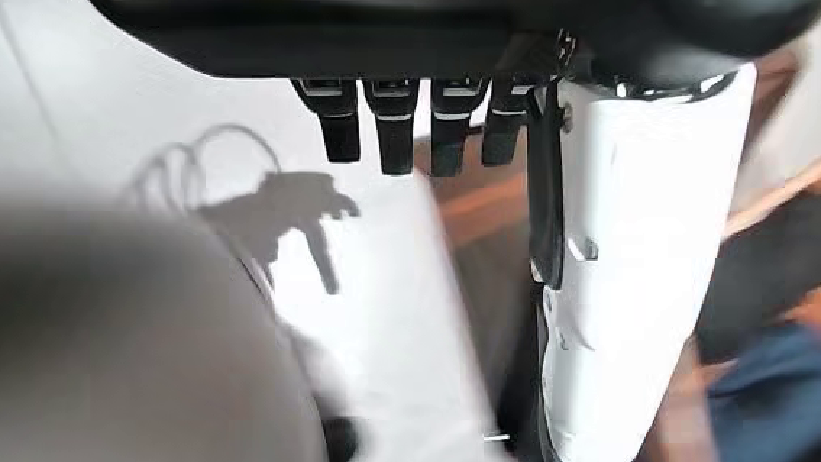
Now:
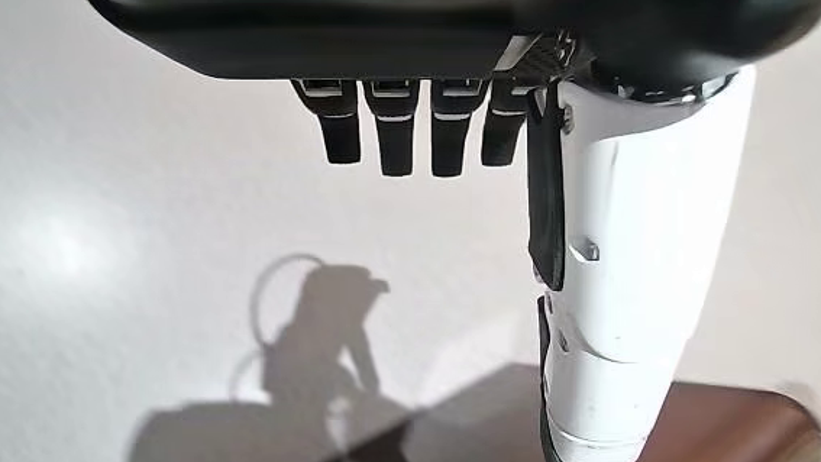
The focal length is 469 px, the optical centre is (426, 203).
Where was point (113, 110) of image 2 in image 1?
out of view
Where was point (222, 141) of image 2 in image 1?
out of view
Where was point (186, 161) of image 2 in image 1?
out of view
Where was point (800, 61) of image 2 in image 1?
out of view
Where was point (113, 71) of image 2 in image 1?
out of view
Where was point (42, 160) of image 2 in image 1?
out of view
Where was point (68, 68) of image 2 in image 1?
out of view
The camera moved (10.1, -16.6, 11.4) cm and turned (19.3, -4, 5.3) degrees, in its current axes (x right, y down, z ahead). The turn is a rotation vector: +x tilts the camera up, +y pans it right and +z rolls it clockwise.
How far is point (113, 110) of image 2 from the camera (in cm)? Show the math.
Match in image 1: out of view, so can't triangulate
Estimated depth ≈ 60.7 cm
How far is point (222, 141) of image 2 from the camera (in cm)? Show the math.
Match in image 1: out of view, so can't triangulate
Estimated depth ≈ 62.7 cm
